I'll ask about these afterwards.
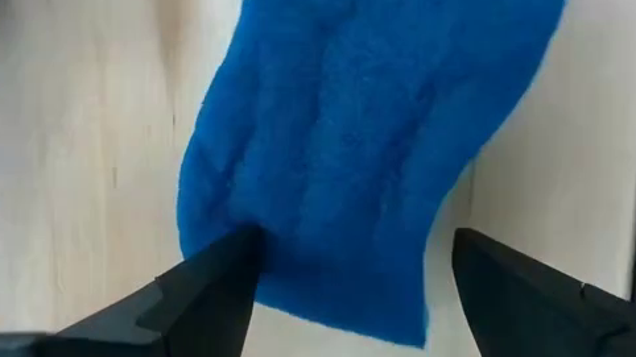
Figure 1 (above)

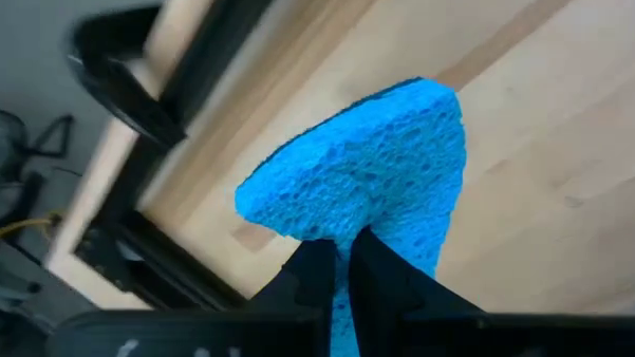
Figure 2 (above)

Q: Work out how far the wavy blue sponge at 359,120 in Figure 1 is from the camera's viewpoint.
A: 93mm
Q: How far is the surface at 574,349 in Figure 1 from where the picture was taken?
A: 64mm
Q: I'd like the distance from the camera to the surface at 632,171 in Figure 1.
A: 110mm
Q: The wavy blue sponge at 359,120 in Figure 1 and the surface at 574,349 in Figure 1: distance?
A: 57mm
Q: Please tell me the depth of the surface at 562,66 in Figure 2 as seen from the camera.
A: 145mm
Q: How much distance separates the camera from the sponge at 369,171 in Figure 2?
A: 84mm
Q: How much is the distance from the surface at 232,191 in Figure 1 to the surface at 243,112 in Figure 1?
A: 19mm
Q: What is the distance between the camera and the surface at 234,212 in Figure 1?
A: 101mm
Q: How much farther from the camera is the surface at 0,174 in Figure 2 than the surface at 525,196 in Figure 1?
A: 1177mm
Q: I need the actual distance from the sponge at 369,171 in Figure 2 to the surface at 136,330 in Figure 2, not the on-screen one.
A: 61mm
